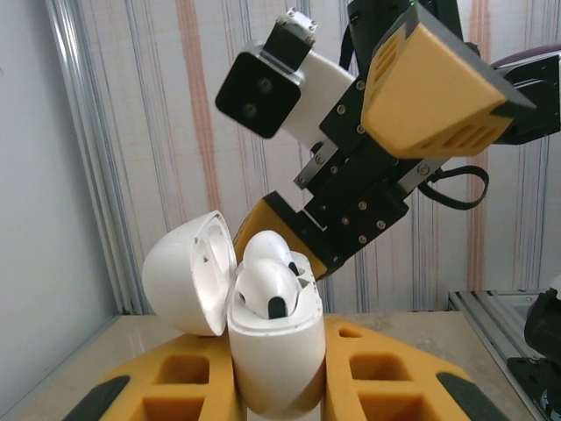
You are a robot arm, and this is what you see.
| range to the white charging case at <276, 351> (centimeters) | 6.3 |
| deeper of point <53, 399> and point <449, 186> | point <449, 186> |
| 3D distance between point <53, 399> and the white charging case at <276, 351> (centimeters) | 64.2 |
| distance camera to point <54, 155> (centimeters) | 71.7 |
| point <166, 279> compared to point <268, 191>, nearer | point <166, 279> |
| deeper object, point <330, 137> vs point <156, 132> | point <156, 132> |
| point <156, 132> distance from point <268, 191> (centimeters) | 26.9 |
